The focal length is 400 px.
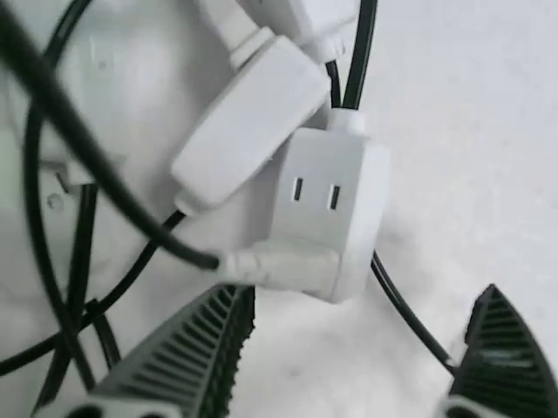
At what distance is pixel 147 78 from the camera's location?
143mm

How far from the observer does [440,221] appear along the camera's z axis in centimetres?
14.3

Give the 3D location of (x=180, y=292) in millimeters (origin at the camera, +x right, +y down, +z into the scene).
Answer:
(-33, 32, 146)

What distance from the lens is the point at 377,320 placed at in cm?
14.8

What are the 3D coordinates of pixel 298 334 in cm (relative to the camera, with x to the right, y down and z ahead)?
(1.1, 4.8, 14.7)

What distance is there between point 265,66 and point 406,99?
5.6 centimetres

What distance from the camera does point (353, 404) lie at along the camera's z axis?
153 millimetres

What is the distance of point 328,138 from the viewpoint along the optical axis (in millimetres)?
117

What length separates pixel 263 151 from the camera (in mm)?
116

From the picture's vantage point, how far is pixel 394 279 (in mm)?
147

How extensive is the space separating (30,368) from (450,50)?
0.649 feet

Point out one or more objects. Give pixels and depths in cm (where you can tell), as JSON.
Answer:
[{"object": "white outlet socket", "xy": [326, 213]}, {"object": "long white plug", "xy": [248, 121], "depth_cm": 11.4}]

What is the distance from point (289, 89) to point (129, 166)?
0.234 feet

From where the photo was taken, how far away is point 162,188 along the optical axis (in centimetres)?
15.1

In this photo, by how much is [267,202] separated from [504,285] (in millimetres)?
95
